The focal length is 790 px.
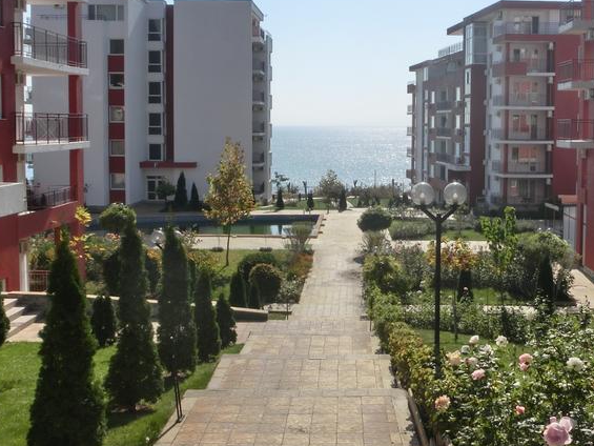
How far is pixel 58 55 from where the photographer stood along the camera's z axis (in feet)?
80.6

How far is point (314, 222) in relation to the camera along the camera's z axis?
45.8m

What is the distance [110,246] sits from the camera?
85.8 ft

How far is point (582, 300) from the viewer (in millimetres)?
24633

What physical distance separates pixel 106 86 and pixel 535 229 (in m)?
28.2

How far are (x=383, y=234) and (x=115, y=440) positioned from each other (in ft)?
84.3

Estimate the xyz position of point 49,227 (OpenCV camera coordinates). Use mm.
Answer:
(-7377, 110, 24290)

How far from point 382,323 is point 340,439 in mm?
7519

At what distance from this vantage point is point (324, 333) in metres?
18.9

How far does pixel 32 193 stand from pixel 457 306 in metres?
12.9

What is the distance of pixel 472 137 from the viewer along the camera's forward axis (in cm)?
5190

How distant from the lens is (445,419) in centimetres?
884

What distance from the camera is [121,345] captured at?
1208 cm

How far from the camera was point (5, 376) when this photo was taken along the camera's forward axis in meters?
14.7

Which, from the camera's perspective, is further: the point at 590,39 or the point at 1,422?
the point at 590,39

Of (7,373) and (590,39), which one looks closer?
(7,373)

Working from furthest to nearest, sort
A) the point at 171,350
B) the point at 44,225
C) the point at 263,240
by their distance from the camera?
the point at 263,240 → the point at 44,225 → the point at 171,350

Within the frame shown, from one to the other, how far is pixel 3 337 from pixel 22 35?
906 centimetres

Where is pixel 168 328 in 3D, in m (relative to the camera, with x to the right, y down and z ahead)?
(-2.22, 1.83, 14.12)

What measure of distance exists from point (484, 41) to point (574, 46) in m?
8.25

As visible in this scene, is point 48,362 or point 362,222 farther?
point 362,222

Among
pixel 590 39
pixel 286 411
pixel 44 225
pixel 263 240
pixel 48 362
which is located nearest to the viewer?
pixel 48 362

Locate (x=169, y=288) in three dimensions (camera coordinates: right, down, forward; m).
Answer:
(-2.20, 1.13, 14.02)
